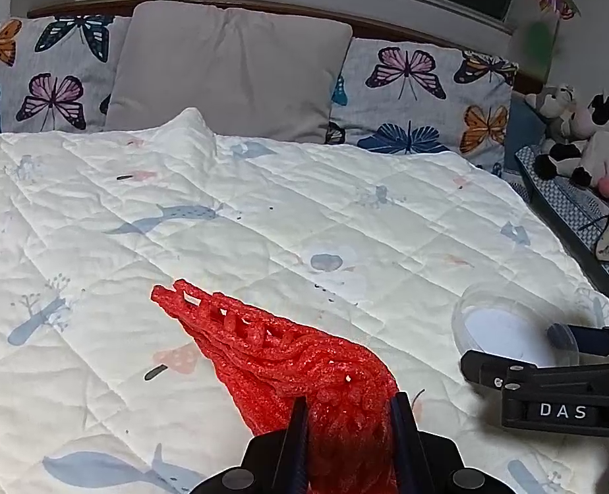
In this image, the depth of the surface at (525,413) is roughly 14.5 cm.
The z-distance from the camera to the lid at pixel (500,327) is 26.0 cm.
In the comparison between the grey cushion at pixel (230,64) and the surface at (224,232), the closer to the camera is the surface at (224,232).
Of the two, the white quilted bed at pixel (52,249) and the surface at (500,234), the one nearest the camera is the white quilted bed at pixel (52,249).
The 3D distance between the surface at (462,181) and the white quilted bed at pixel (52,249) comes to 43.6 cm.
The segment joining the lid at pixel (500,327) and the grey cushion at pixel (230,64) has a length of 90.4 cm.
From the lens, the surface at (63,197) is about 30.7 cm away.
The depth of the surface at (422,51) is 99.4 cm.
